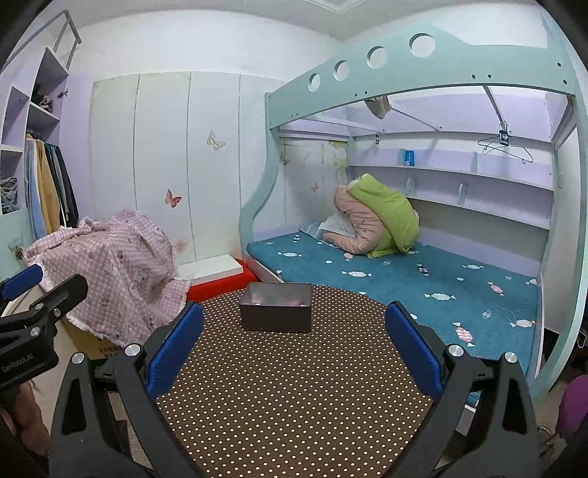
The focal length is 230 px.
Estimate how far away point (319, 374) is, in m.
0.329
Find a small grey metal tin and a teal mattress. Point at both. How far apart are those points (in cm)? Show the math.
Small grey metal tin: pixel (276, 308), depth ~ 42.0 cm
Teal mattress: pixel (404, 279), depth ~ 115.7 cm
Offset across the image ~ 66.3 cm
Depth offset = 115.7 - 42.0 = 73.7 cm
Straight-line distance = sqrt(offset across the image**2 + depth offset**2) = sqrt(66.3**2 + 73.7**2) = 99.1 cm
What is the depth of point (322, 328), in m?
0.447
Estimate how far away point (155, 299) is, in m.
1.120
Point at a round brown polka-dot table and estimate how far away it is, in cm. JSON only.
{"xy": [294, 375], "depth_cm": 32.9}
